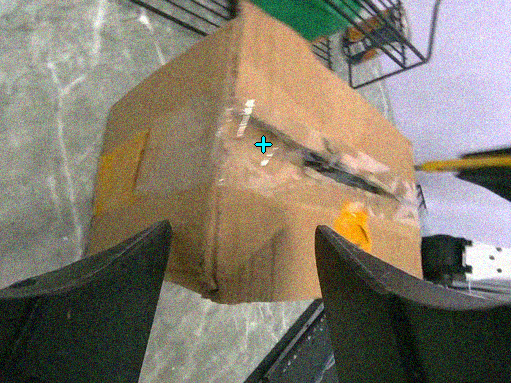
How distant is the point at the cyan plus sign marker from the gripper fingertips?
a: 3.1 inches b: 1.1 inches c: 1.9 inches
c
